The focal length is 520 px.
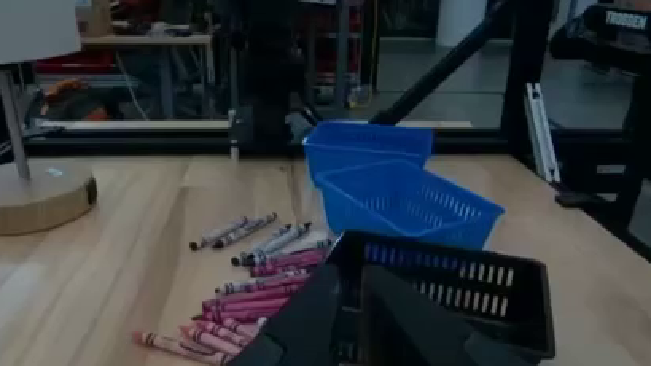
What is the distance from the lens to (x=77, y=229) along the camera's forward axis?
1.712 feet

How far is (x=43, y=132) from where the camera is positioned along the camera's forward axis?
0.773m

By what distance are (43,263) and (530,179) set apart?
0.588 metres

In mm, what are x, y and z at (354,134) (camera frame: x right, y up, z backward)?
(38, 66, -712)

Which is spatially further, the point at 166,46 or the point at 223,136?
the point at 166,46

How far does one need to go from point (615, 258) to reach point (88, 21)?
2925 mm

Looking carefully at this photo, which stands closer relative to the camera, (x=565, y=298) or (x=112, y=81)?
(x=565, y=298)

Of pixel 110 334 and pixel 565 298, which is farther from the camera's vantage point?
pixel 565 298

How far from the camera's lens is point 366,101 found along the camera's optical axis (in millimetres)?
4090

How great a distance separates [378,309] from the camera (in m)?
0.089

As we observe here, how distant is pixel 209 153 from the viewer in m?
0.749

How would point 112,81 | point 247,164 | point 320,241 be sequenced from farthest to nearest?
point 112,81
point 247,164
point 320,241

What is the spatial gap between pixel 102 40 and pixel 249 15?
2.493 m

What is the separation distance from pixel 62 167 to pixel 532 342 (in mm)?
532

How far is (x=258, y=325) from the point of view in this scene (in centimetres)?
38.7

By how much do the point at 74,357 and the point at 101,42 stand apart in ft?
8.814

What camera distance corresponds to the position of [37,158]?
72.0 cm

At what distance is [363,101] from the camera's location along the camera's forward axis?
4.067 meters

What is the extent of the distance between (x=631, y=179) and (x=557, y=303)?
331mm

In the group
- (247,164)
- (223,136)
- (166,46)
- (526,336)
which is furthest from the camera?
(166,46)

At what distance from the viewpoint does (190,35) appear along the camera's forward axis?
2722 millimetres

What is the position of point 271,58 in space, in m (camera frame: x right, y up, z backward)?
(-0.072, 0.165, -0.688)

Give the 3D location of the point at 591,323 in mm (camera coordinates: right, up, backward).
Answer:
(208, -111, -405)
